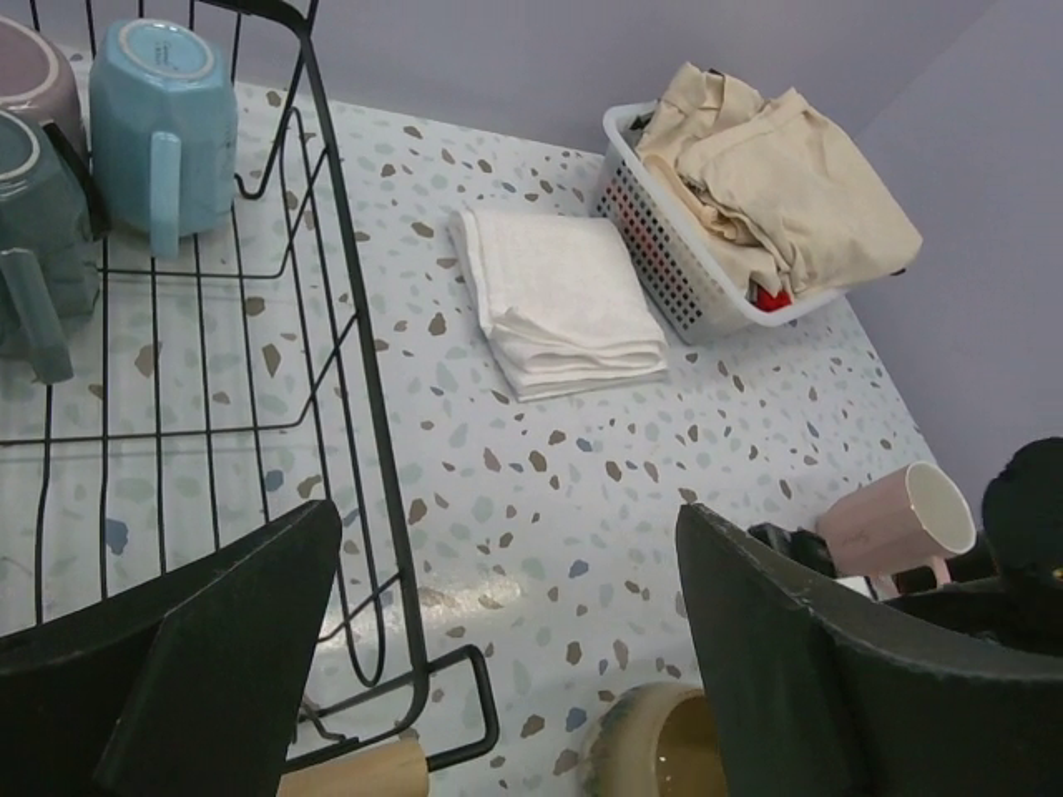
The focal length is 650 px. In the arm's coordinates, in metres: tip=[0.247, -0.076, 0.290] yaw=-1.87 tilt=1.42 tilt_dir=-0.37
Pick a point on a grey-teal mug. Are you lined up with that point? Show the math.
Grey-teal mug: at (53, 216)
Spot straight below the gripper: (305, 689)
Error right in the picture ~ -0.170 m
Error up in the picture ~ 0.183 m
Picture right, in the arm's axes = (cos(yaw), sin(yaw)) = (cos(-1.87), sin(-1.87)) = (-0.295, -0.956)
Picture up, in the arm's axes = (-sin(yaw), cos(yaw)) = (0.956, -0.295)
Move = error right * picture right + error up * picture up = -0.170 * (-0.295, -0.956) + 0.183 * (0.956, -0.295) = (0.225, 0.109) m
New position = tip + move = (0.247, -0.076) + (0.225, 0.109) = (0.472, 0.033) m
Length of the move = sqrt(0.225**2 + 0.109**2) = 0.250 m
Lined up (within 0.02 m)? 0.250 >= 0.02, so no
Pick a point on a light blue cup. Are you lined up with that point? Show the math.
Light blue cup: at (160, 87)
Spot straight below the gripper: (305, 689)
Error right in the picture ~ -0.151 m
Error up in the picture ~ 0.277 m
Picture right, in the arm's axes = (cos(yaw), sin(yaw)) = (cos(-1.87), sin(-1.87)) = (-0.295, -0.956)
Picture up, in the arm's axes = (-sin(yaw), cos(yaw)) = (0.956, -0.295)
Move = error right * picture right + error up * picture up = -0.151 * (-0.295, -0.956) + 0.277 * (0.956, -0.295) = (0.309, 0.063) m
New position = tip + move = (0.247, -0.076) + (0.309, 0.063) = (0.556, -0.013) m
Length of the move = sqrt(0.309**2 + 0.063**2) = 0.315 m
Lined up (within 0.02 m)? 0.315 >= 0.02, so no
